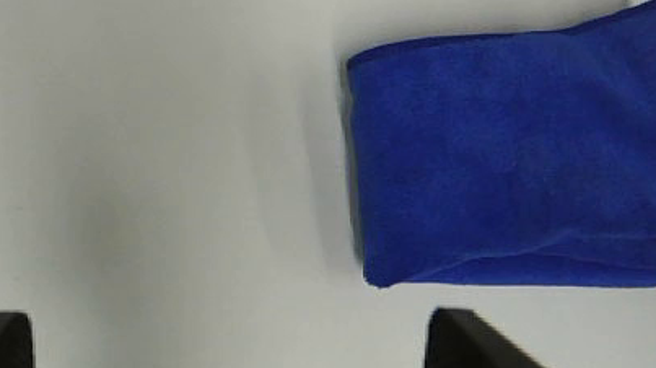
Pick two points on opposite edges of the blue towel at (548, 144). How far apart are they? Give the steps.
Real size ≈ 12.6 cm
Endpoints: (538, 32), (562, 283)
Size in pixels = √((562 - 538)² + (283 - 32)²) = 252 px
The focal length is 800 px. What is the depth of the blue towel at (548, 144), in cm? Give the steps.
Depth = focal length · real size / size in pixels = 800 · 12.6 / 252 = 40.0 cm
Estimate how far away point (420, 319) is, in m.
0.396
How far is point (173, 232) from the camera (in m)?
0.386
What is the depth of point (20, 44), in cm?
38.6
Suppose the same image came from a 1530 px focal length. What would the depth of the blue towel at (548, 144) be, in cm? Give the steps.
Depth = focal length · real size / size in pixels = 1530 · 12.6 / 252 = 76.5 cm
